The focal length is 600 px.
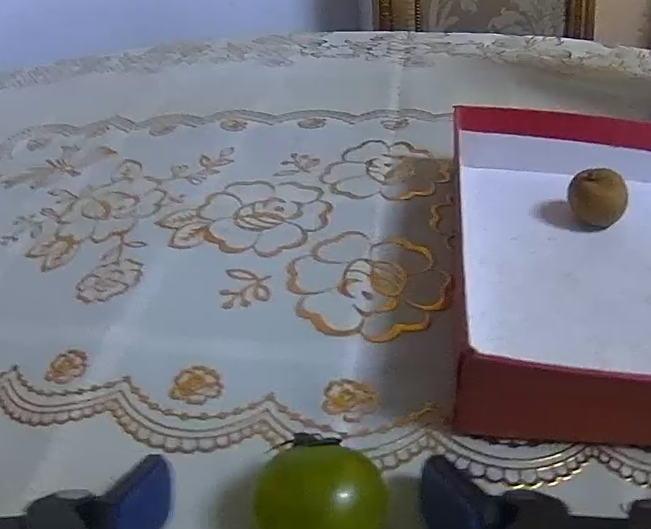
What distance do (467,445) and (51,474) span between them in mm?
131

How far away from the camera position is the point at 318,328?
0.220 m

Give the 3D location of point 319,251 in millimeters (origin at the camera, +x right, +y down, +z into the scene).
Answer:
(-3, -6, 260)

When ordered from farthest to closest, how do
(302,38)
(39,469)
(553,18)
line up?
1. (553,18)
2. (302,38)
3. (39,469)

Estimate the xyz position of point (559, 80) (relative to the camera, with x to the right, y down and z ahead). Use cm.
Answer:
(19.0, -15.2, 44.7)

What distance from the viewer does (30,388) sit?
200 millimetres

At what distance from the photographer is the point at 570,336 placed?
8.09 inches

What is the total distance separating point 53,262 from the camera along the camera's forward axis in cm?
26.9

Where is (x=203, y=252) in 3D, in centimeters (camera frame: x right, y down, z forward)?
(-5.5, -0.6, 26.5)

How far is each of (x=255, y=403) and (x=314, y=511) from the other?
66 millimetres

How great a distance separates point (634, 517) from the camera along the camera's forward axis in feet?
0.281

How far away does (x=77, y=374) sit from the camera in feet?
0.673

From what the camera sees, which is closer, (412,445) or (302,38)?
(412,445)

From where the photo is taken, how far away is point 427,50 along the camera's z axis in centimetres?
51.8

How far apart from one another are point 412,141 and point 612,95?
0.199 metres

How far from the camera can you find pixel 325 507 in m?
0.129

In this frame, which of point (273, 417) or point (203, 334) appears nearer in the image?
point (273, 417)

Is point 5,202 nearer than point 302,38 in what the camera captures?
Yes

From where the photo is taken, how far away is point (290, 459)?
14.0cm

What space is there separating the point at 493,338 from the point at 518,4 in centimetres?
89.6

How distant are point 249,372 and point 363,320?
0.047 m

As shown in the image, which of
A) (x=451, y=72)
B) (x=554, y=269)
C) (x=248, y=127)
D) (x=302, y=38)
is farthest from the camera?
(x=302, y=38)

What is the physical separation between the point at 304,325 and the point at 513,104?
0.873 feet
